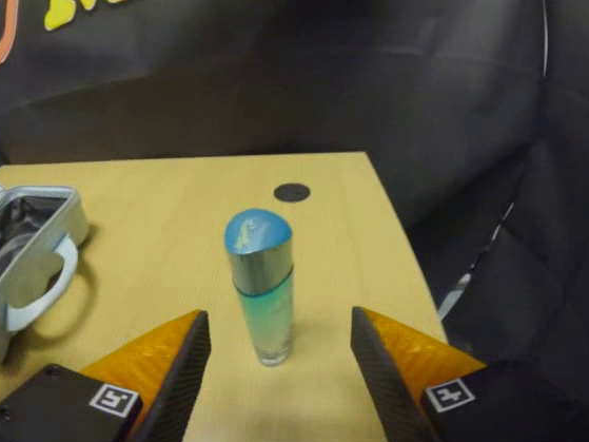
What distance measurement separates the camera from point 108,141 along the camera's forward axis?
0.689 meters

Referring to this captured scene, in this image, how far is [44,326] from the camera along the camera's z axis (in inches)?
12.11

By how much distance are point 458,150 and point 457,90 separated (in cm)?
14.8

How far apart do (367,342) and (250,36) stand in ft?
2.002

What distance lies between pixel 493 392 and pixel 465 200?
78.1 centimetres

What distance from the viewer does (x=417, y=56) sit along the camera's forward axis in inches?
21.84

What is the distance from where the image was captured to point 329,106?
2.060 feet

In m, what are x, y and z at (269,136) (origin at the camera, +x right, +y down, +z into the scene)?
(-0.049, -0.192, 0.675)

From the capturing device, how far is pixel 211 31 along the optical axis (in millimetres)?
537

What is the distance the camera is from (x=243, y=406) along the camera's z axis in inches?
9.89

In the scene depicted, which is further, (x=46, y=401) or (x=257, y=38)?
(x=257, y=38)

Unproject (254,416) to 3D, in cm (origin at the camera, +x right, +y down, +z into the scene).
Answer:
(-3.0, 18.5, 24.3)

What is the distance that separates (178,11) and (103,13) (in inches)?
6.87

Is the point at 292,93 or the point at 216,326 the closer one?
the point at 216,326

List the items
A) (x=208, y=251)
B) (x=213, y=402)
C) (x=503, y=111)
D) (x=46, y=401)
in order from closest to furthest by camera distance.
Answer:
(x=46, y=401), (x=213, y=402), (x=208, y=251), (x=503, y=111)

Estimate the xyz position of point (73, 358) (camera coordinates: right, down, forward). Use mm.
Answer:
(-223, 168, 277)

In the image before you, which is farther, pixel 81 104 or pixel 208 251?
pixel 81 104

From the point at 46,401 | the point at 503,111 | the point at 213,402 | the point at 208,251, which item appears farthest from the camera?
the point at 503,111

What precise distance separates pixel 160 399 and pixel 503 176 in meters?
0.844

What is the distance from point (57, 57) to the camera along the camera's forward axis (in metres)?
0.552

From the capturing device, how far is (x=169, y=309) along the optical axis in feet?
1.141

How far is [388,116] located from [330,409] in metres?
0.584

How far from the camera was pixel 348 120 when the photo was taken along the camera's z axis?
64.6 centimetres
